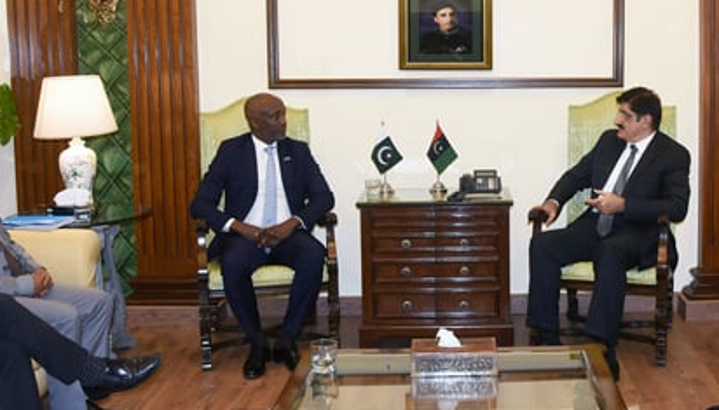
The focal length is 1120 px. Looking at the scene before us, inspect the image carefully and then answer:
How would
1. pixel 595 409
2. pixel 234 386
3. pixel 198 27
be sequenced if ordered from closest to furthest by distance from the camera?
pixel 595 409 → pixel 234 386 → pixel 198 27

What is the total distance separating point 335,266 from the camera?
5.74 metres

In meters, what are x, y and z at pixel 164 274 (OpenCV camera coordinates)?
(-1.14, 0.41, 6.71)

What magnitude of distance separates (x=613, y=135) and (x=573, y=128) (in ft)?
1.61

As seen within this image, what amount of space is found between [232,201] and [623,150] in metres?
2.07

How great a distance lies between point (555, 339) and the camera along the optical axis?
5.57m

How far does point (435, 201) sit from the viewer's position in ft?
19.3

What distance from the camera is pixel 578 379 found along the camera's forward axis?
4181mm

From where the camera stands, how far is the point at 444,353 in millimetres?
4165

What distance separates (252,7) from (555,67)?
1787mm

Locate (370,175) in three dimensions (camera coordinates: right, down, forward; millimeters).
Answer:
(67, -174, 6548)

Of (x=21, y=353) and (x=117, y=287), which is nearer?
(x=21, y=353)

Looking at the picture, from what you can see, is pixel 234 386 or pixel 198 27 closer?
pixel 234 386

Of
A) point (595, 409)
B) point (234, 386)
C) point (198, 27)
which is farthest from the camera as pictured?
point (198, 27)

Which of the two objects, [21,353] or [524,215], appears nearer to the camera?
[21,353]

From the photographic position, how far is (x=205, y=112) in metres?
6.56

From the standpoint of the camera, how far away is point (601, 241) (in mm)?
5664

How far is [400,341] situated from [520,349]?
5.42ft

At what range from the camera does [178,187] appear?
21.7 ft

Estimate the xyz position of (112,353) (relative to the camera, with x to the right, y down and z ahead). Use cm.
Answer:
(-123, 74, 576)

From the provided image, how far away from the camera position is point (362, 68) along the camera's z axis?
6477 mm

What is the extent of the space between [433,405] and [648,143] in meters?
2.35

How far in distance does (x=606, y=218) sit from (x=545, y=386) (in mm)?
1779
